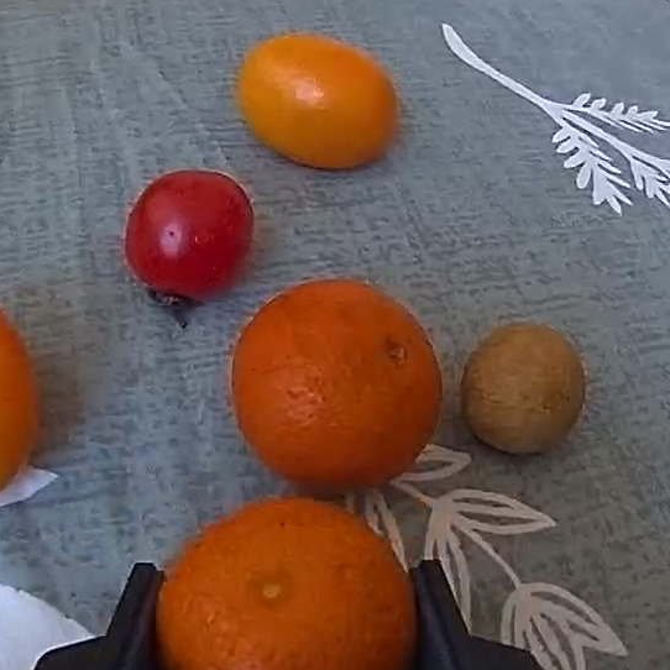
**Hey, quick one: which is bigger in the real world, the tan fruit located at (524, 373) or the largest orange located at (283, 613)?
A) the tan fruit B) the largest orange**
B

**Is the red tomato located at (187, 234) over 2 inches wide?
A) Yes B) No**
B

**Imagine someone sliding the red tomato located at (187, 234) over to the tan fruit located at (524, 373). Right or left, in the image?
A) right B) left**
A

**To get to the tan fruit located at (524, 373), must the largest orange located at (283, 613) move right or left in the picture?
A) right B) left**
A

